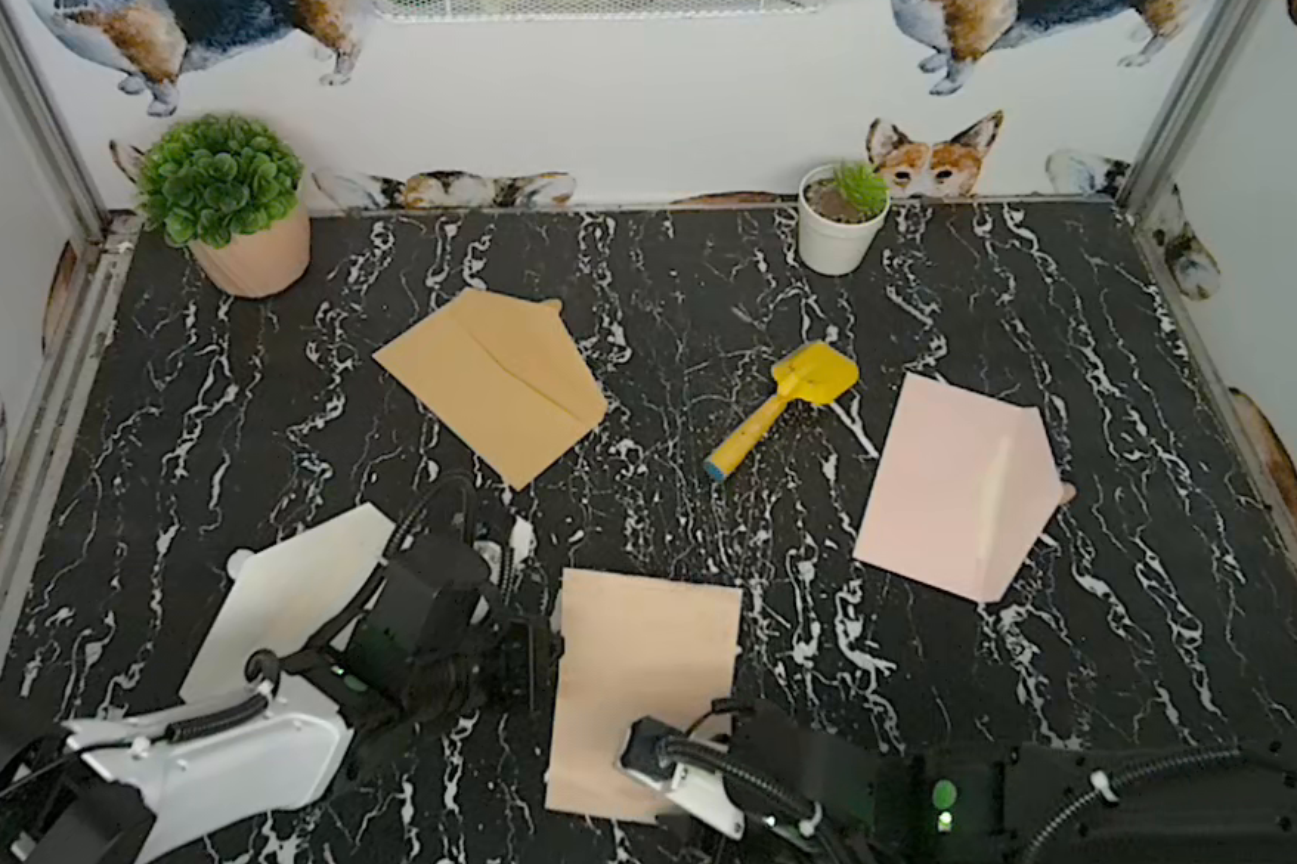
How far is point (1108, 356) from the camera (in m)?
1.116
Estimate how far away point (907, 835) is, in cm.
62.7
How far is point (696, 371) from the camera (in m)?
1.102
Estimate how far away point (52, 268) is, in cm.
121.4
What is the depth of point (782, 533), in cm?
98.6
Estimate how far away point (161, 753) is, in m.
0.507
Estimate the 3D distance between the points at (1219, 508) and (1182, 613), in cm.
12.5
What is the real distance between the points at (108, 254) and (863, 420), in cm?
84.0
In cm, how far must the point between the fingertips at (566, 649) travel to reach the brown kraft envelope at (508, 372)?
30.0
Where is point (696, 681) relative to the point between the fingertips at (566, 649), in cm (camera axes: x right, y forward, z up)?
10.5, 0.7, -2.8
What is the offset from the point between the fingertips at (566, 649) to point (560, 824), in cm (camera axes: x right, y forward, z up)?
-0.4, -5.4, -11.6
